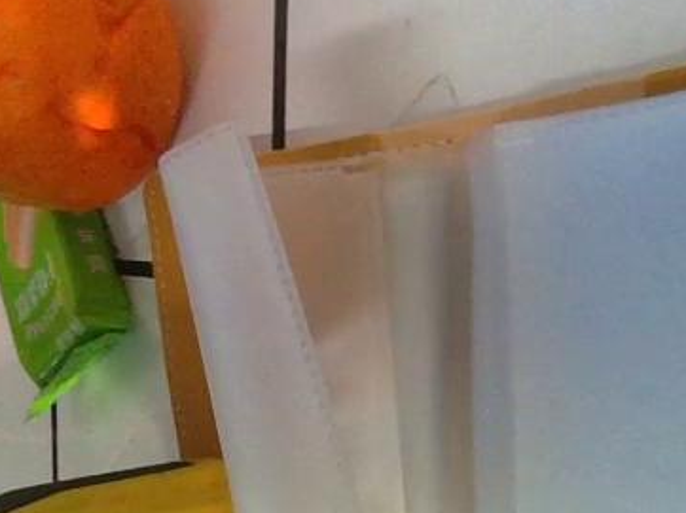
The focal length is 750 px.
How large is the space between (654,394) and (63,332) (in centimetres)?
13.6

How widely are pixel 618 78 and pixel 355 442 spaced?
7.1 cm

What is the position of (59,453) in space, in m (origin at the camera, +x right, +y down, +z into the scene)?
(-0.086, 0.059, 0.217)

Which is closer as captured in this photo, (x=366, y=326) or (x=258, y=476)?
(x=258, y=476)

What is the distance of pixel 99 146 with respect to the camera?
5.68 inches

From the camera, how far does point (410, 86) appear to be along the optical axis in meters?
0.13

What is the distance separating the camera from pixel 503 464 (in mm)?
114

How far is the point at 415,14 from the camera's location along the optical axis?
0.417 feet

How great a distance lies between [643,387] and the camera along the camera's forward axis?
101 mm

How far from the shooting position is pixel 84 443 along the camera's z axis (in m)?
0.21

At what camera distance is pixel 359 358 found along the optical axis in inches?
5.24

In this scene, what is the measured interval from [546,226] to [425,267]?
2.2 cm

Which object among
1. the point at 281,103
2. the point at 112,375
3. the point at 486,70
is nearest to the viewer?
the point at 486,70

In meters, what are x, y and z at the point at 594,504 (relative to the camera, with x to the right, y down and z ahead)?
(0.036, 0.035, 0.105)

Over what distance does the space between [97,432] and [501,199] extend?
0.14m

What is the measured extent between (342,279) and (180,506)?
49 millimetres

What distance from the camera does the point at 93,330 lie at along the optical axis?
0.17m

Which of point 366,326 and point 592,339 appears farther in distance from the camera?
point 366,326

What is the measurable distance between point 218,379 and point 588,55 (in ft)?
0.22

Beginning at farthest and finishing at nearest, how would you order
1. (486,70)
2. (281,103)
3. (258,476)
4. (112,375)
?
1. (112,375)
2. (281,103)
3. (486,70)
4. (258,476)

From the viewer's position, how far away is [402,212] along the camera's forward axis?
0.422 feet

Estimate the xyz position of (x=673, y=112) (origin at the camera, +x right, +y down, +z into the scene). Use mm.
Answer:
(42, -18, 99)
